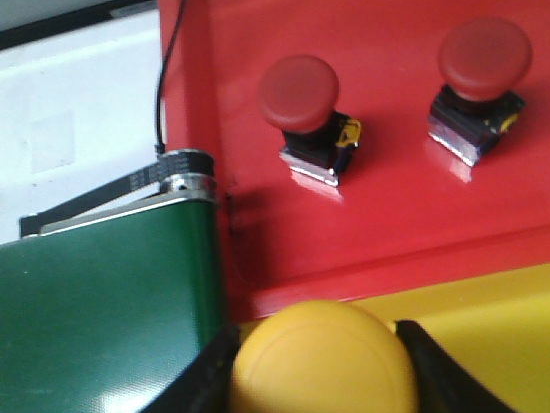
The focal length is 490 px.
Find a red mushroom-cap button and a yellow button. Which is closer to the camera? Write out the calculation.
Red mushroom-cap button: at (485, 53), depth ≈ 20.9 cm
Yellow button: at (325, 393), depth ≈ 8.6 cm
Comparison: 8.6 < 20.9
Answer: yellow button
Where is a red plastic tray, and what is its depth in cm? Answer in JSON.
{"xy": [412, 222], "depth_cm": 26.8}
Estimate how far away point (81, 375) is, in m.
0.206
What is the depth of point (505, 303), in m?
0.248
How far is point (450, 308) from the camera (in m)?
0.248
